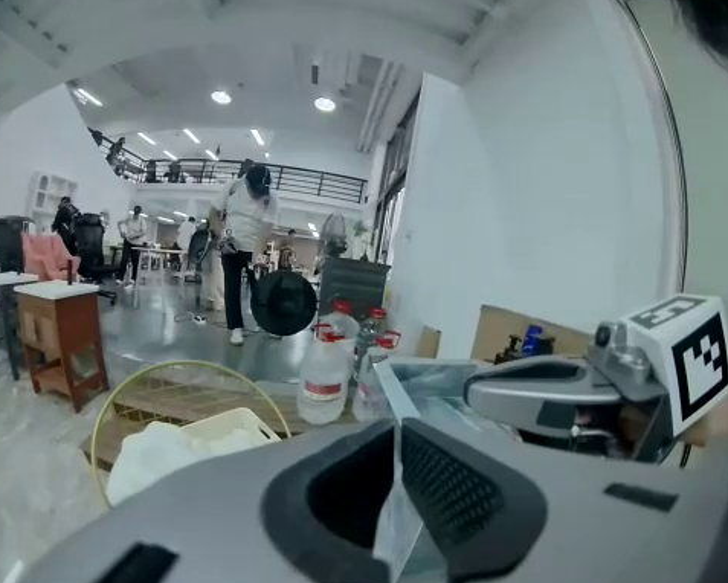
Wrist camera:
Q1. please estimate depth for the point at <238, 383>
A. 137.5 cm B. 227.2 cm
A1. A

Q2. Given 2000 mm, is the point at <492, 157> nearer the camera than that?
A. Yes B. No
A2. A

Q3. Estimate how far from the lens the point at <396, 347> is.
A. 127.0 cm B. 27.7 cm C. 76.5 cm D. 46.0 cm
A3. A

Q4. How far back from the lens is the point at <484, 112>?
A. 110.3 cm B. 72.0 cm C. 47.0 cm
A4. A

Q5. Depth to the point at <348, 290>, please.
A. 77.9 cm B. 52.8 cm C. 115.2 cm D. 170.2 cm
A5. D

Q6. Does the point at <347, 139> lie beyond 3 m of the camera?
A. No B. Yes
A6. B

